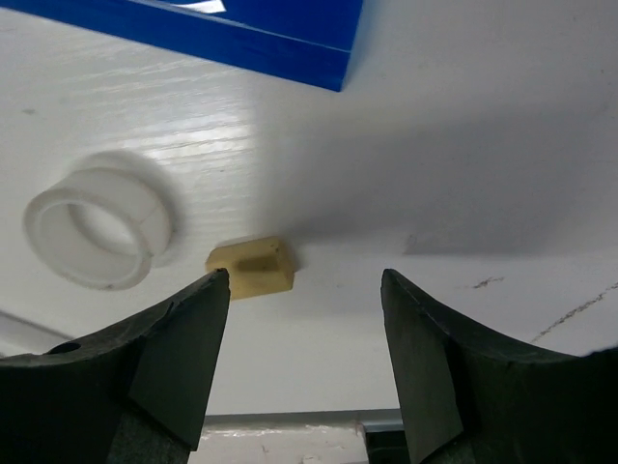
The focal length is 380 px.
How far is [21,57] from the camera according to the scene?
130mm

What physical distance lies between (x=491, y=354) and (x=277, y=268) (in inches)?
4.03

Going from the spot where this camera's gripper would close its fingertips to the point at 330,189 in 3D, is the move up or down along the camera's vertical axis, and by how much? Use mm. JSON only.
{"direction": "up", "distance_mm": 34}

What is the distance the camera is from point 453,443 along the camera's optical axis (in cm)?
7.2

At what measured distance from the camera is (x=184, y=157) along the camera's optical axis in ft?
0.477

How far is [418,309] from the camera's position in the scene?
98 mm

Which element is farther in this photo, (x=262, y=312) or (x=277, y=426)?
(x=277, y=426)

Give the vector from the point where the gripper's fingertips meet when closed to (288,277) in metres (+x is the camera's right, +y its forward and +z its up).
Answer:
(-0.007, 0.013, -0.002)

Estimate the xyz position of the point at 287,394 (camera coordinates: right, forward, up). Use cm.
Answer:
(-1.7, 22.2, -9.7)

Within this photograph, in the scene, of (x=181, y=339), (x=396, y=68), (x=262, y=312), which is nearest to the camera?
(x=181, y=339)

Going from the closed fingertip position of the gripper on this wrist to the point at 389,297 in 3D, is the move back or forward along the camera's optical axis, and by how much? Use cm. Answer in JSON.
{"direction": "back", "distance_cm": 2.0}

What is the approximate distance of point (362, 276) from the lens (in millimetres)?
170

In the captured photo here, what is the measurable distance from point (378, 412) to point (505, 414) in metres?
0.190

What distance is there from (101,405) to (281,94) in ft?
0.342

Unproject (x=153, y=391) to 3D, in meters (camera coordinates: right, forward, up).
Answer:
(-0.035, 0.081, -0.035)

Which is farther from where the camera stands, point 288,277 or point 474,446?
point 288,277

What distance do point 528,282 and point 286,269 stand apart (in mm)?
106

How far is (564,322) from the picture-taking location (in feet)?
0.577

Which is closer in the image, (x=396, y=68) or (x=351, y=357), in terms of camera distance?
(x=396, y=68)

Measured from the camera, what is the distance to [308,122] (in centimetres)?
13.4

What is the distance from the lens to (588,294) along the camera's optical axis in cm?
16.6

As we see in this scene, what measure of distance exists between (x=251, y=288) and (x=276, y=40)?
9.8 centimetres

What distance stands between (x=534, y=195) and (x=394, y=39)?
0.258 feet

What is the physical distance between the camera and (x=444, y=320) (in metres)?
0.091

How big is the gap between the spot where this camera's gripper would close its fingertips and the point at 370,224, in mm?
35

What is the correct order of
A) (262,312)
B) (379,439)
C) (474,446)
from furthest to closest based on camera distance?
1. (379,439)
2. (262,312)
3. (474,446)

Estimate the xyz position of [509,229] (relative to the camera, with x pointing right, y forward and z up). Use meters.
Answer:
(0.077, 0.152, 0.000)
